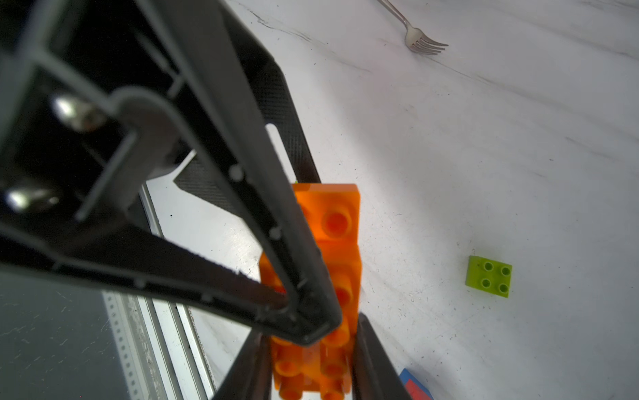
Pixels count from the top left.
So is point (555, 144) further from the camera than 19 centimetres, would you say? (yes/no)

Yes.

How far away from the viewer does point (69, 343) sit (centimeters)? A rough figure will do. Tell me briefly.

Approximately 30 centimetres.

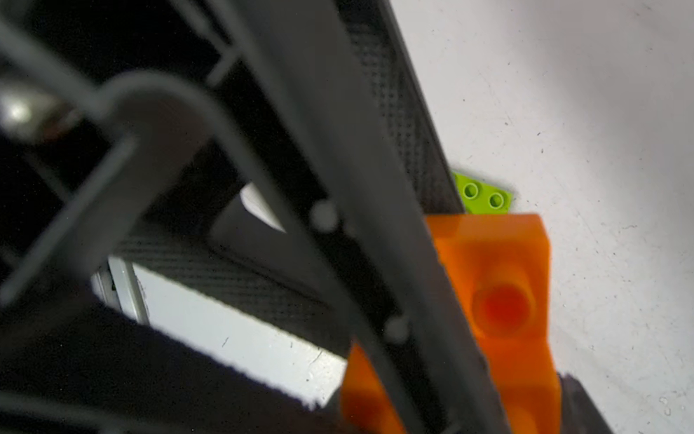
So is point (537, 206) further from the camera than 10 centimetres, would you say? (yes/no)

Yes.

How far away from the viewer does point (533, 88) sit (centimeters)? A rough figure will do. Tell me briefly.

Approximately 28 centimetres.

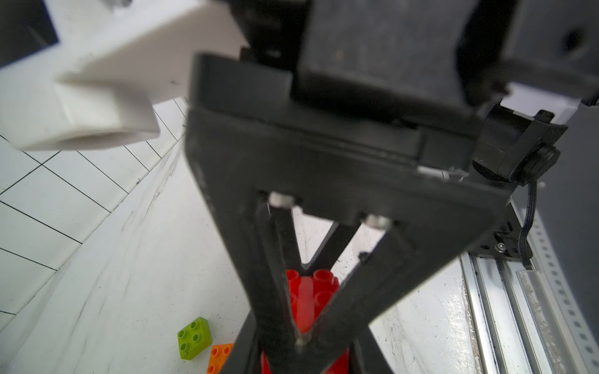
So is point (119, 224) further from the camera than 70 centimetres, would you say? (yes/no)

No.

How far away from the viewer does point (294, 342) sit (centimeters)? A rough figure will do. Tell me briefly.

Approximately 7 centimetres.

